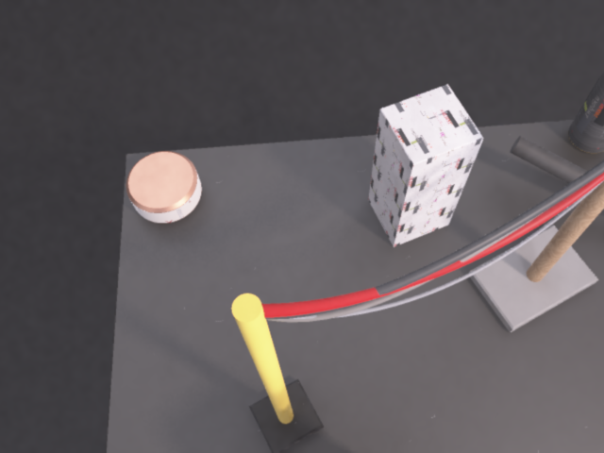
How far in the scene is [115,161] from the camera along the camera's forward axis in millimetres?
1744

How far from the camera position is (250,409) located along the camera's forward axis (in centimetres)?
63.0

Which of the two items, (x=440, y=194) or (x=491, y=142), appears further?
(x=491, y=142)

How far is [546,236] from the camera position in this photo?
70.0cm

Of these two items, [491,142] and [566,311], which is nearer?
[566,311]

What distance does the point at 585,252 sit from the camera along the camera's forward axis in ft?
2.317

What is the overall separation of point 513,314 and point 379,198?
0.629ft

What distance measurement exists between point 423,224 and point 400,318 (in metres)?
0.109

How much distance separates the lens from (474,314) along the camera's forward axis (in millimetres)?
679

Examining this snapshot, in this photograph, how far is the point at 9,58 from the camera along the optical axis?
192.7 centimetres

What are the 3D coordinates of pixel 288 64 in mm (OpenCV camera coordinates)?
(-42, -494, 1877)

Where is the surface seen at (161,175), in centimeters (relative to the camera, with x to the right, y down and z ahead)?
(-16.6, -6.1, 73.1)

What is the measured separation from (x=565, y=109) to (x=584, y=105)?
3.751ft

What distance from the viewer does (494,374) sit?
649 mm

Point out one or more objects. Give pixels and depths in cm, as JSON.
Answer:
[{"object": "can", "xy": [163, 187], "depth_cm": 72.3}, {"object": "box", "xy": [421, 163], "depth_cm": 55.9}]

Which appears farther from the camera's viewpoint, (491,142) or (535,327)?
(491,142)

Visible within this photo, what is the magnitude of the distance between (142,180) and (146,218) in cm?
4.6

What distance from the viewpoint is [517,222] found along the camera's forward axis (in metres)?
0.448
